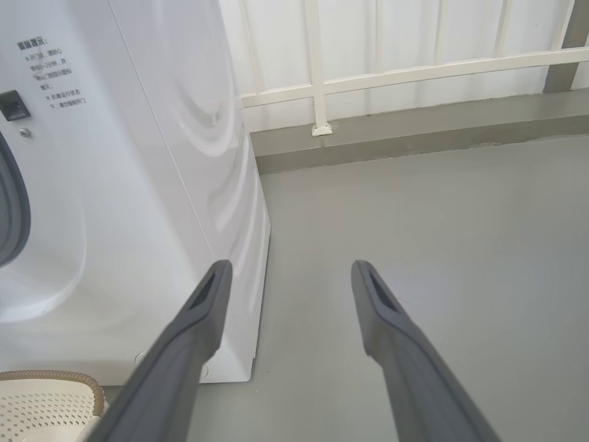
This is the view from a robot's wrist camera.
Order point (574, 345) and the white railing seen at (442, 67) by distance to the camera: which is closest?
Point (574, 345)
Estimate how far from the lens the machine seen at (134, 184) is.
23.5 cm
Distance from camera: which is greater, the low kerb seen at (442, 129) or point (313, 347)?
The low kerb seen at (442, 129)
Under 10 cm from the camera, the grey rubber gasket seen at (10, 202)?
No
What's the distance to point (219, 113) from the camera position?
41.2 cm
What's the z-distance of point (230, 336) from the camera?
37.7 cm
